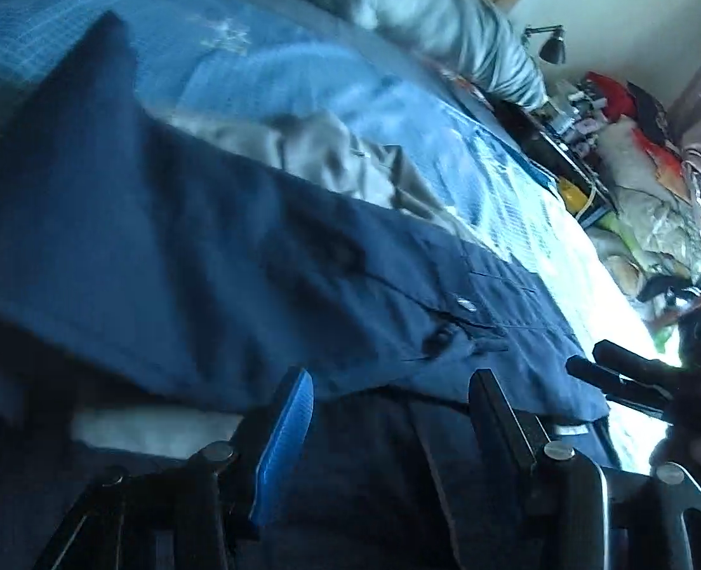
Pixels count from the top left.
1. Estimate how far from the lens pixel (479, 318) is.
30.8 cm.
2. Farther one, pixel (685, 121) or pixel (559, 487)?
Pixel (685, 121).
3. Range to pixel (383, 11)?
93.0 cm.
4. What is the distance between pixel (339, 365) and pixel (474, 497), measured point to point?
11.4 cm.
